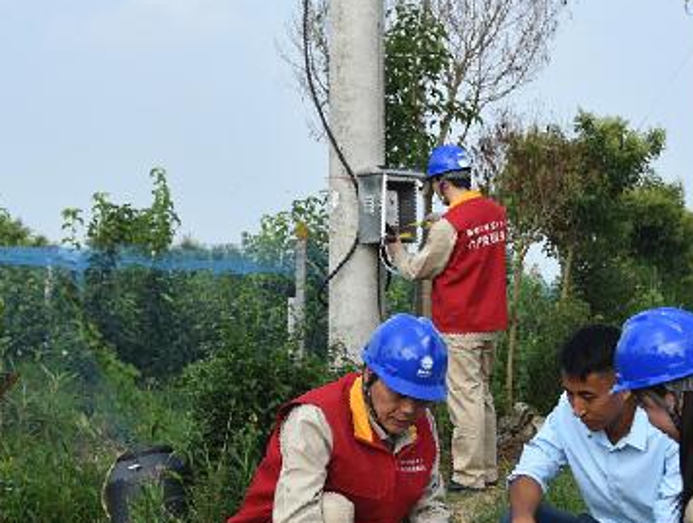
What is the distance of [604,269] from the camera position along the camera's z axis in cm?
1611

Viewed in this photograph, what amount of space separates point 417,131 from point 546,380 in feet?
9.33

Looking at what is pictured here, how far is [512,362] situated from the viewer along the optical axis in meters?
10.9

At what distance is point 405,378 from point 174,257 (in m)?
6.16

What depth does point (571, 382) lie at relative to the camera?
420cm

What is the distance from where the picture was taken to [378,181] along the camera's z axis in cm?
765

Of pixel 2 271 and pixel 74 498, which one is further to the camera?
pixel 2 271

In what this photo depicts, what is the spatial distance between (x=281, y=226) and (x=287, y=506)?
8246mm

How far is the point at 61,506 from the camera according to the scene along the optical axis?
6.37 m

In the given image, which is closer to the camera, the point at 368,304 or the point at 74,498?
the point at 74,498

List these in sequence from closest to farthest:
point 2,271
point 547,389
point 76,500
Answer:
point 76,500
point 2,271
point 547,389

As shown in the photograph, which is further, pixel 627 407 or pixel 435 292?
pixel 435 292

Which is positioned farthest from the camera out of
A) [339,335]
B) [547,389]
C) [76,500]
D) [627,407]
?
[547,389]

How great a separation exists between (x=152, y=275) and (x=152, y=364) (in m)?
0.67

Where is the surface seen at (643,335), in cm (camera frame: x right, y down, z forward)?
(76, 19, 340)

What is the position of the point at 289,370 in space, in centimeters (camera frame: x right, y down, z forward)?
(-30, 58, 691)

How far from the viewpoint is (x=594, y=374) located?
4150 mm

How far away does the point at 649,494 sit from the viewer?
14.1ft

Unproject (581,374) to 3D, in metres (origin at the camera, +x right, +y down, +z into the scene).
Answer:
(0.74, 0.36, 4.17)

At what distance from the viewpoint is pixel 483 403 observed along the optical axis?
26.4ft

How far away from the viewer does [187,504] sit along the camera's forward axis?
6.40 m

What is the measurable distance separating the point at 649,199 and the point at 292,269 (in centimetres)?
1564

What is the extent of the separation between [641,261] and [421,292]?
1666cm
